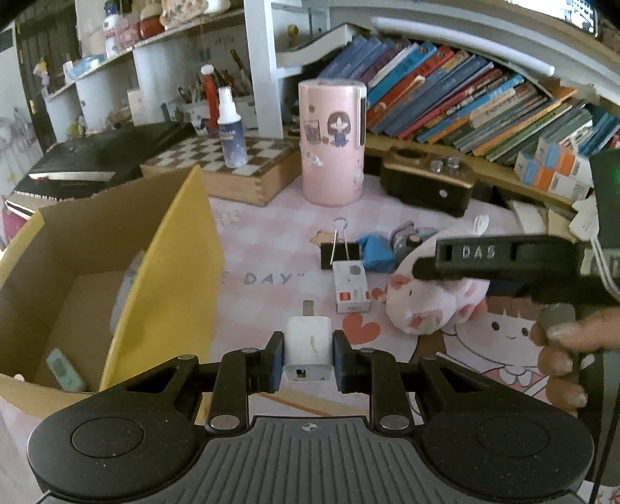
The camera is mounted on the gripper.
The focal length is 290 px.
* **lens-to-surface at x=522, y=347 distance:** 22 cm
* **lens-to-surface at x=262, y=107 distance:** 44 cm
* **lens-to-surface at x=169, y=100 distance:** 65 cm
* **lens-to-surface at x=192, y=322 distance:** 20 cm
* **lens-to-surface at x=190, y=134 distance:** 56 cm
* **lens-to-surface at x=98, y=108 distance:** 72 cm
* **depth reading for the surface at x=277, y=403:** 20 cm
